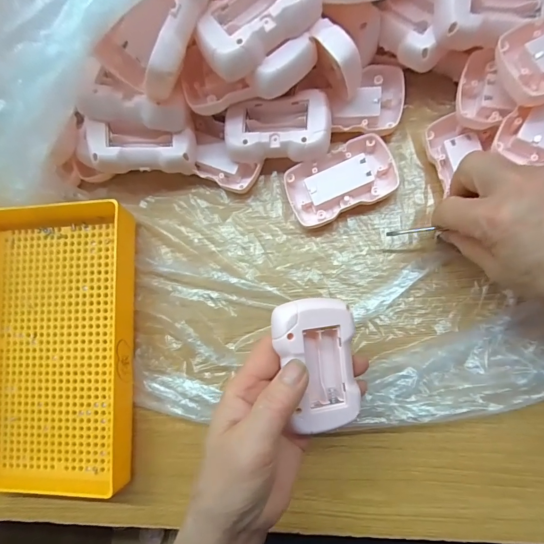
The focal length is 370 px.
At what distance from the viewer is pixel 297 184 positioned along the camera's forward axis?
337 mm

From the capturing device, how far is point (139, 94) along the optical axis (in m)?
0.32

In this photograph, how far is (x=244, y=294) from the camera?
1.030 ft

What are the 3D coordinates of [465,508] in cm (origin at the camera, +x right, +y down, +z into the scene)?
(15.3, 18.7, 26.1)

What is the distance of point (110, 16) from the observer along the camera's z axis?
0.27m

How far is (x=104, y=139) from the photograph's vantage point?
1.061 feet

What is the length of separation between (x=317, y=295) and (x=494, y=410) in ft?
0.52

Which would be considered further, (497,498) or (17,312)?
(17,312)

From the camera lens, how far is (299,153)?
0.32 meters

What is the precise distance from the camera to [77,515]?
0.31 metres

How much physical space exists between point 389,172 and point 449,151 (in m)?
0.05

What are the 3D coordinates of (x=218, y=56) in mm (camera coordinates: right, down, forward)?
(-37, -143, 280)

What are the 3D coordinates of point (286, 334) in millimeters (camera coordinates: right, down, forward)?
(9, 40, 220)

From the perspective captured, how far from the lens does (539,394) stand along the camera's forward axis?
25.0cm

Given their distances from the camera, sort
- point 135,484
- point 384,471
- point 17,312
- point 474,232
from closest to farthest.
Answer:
point 474,232 → point 384,471 → point 135,484 → point 17,312

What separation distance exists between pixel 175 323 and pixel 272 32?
0.22 metres

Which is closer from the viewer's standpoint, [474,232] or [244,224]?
[474,232]

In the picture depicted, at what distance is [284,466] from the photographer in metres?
0.22

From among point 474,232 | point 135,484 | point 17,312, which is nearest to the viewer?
point 474,232

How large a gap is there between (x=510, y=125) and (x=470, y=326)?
0.15m

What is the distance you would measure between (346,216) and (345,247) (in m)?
0.03

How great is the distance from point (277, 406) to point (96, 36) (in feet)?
0.90

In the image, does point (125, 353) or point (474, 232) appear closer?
point (474, 232)
